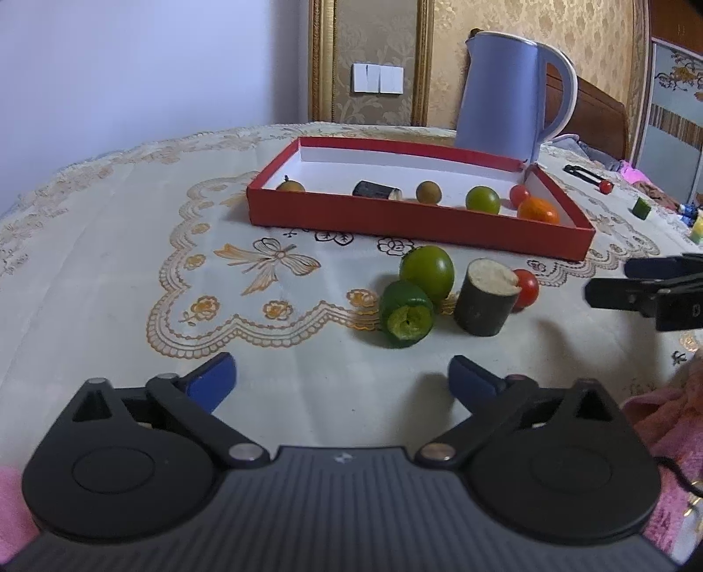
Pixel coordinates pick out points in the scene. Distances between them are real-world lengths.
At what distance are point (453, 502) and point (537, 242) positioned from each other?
0.253 metres

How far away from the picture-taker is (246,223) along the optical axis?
0.273 m

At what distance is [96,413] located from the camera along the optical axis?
71 mm

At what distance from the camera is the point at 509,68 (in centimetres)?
37.7

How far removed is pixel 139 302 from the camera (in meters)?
0.187

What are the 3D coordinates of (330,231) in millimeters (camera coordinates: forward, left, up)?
(263, 11, 38)

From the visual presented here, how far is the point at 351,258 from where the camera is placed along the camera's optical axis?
23.5 cm

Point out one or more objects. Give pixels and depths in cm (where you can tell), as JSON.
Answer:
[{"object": "dark cane stub", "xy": [485, 298], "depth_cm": 16.3}, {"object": "green fruit", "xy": [482, 199], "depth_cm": 27.6}, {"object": "red tray", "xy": [421, 224], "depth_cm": 24.7}, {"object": "small green chunk", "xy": [641, 207]}, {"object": "red tomato", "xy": [526, 287]}, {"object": "blue kettle", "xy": [505, 97], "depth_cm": 40.2}]

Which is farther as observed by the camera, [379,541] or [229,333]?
[229,333]

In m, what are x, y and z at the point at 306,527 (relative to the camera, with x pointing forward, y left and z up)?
(0.041, 0.006, -0.040)

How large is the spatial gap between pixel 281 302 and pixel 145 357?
0.087 m

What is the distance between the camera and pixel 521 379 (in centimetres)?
8.9

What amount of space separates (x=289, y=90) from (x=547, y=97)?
1144mm

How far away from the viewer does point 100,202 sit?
1.060 ft

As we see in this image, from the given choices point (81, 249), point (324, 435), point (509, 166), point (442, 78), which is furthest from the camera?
point (442, 78)

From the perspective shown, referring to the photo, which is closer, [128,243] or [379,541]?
[379,541]

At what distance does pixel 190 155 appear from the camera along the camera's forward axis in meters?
0.452

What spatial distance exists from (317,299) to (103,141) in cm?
90.0
